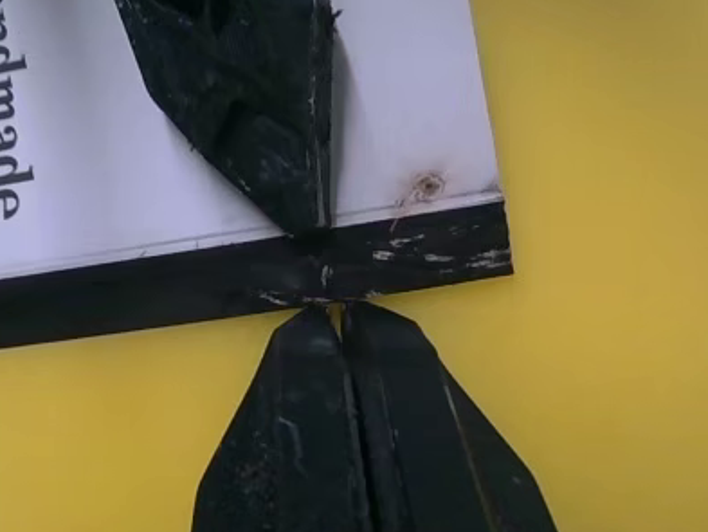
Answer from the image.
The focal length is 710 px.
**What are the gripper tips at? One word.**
Strip

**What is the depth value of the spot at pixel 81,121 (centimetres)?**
11 cm

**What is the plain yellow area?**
A flat background surface

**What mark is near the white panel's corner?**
A small brownish, frayed spot

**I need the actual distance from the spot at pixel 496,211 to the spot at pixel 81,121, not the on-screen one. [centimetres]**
7 cm

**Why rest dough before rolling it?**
Resting relaxes the gluten so the dough rolls out more easily.

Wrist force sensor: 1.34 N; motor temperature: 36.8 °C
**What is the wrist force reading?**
1.34 N

